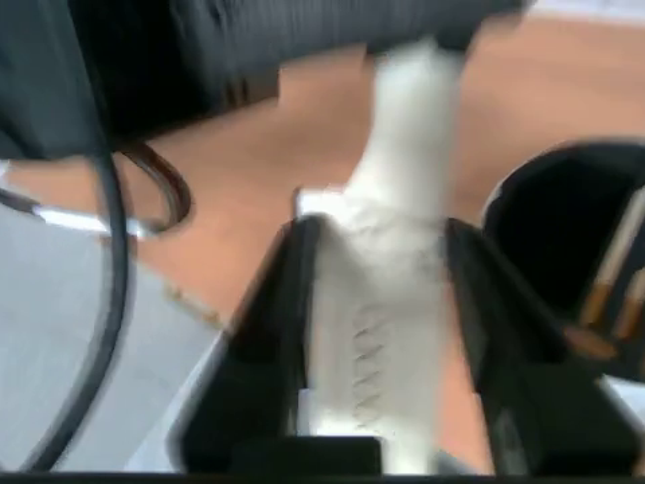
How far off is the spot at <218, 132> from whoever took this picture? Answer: 719 millimeters
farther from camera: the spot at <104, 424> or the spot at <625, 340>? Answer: the spot at <104, 424>
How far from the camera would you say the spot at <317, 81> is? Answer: 728 millimeters
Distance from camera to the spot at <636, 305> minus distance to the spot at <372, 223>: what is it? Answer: 76 millimeters
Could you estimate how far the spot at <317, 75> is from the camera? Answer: 729 millimeters
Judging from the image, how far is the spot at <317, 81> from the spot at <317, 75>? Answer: 10 millimeters
